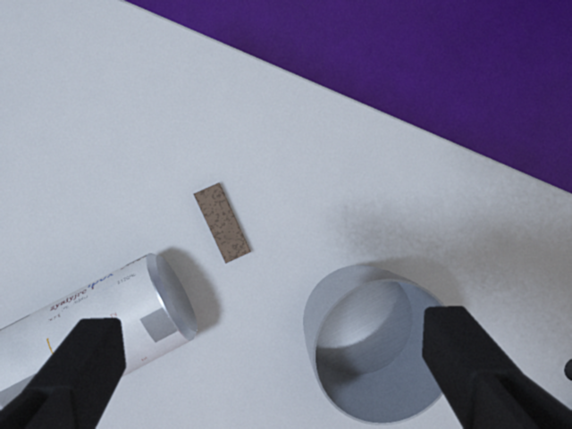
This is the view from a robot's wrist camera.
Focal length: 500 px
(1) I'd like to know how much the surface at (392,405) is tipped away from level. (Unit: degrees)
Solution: 88
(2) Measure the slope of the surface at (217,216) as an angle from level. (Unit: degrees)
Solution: 0
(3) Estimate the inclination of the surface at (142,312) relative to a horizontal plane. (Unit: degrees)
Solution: 8
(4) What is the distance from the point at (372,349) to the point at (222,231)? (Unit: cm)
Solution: 14.8
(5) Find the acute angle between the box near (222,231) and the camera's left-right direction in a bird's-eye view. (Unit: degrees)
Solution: 66
